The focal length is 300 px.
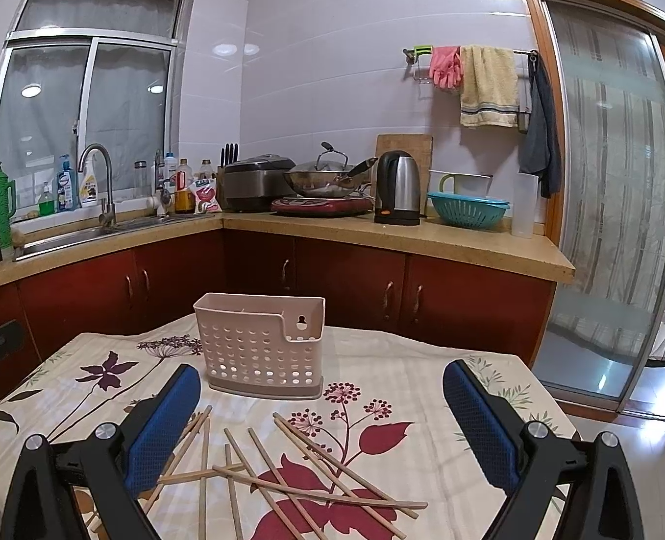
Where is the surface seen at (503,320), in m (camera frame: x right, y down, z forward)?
(0.411, 0.116, 0.632)

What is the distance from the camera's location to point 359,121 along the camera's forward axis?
1.292 m

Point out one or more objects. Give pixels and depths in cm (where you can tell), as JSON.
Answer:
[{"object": "glass sliding door", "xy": [613, 198]}, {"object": "table", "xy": [417, 360], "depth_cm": 53.5}]

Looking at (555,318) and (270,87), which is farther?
(270,87)

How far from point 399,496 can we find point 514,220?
0.904 m

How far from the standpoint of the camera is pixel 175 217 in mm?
1138

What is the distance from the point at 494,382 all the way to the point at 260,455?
40.4 centimetres

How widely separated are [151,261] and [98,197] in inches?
26.33

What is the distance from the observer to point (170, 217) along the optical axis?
118.5cm

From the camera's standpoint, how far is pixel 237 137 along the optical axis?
5.614 ft

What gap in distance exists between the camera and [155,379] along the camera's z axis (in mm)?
433

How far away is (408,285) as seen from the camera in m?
0.745

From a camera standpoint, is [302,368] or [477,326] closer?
[302,368]

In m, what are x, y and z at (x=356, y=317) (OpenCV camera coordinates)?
(0.068, 0.134, 0.846)

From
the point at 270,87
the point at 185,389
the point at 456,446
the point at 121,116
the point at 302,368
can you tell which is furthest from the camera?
the point at 270,87

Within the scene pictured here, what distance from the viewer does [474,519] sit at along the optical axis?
0.212 m

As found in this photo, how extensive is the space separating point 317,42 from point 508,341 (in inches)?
63.95

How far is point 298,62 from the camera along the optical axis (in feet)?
4.507
